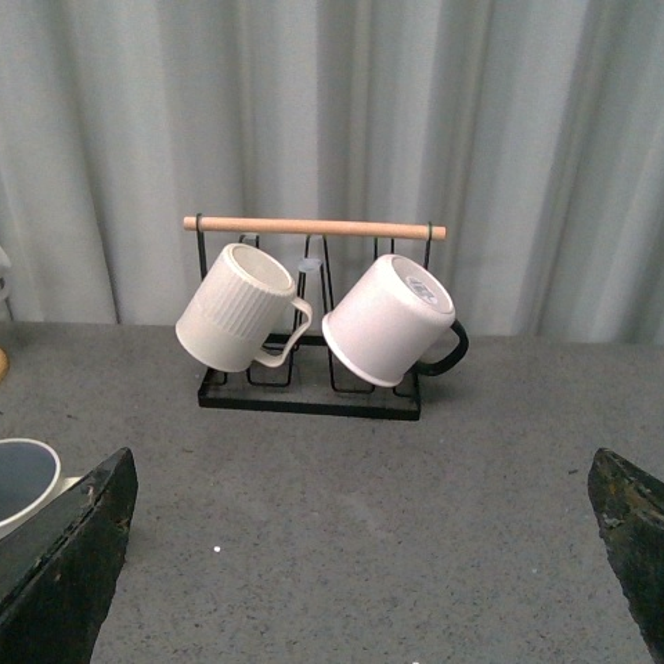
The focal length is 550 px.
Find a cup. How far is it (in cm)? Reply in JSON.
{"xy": [248, 289], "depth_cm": 47.8}
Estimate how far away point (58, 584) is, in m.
0.073
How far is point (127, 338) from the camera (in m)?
0.690
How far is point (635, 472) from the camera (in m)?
0.089
